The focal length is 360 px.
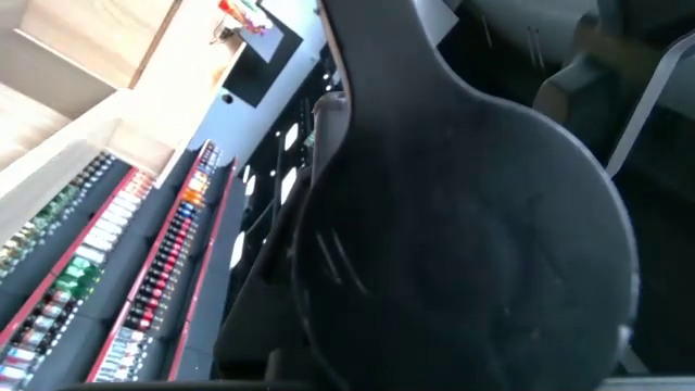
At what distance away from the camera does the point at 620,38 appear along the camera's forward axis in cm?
18.0

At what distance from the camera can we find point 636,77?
17.5 centimetres

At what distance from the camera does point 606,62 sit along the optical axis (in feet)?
0.614

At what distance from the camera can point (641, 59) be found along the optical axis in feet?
0.566
